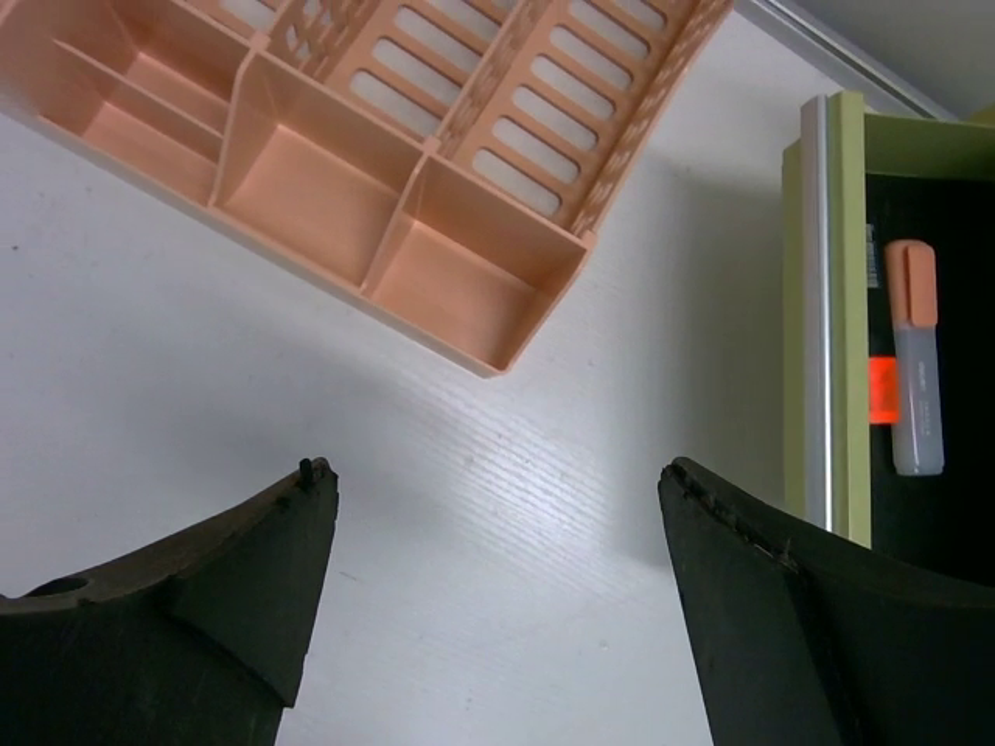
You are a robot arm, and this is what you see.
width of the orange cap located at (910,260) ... 23 mm
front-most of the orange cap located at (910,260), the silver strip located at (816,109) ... the silver strip
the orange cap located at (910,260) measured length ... 44 mm
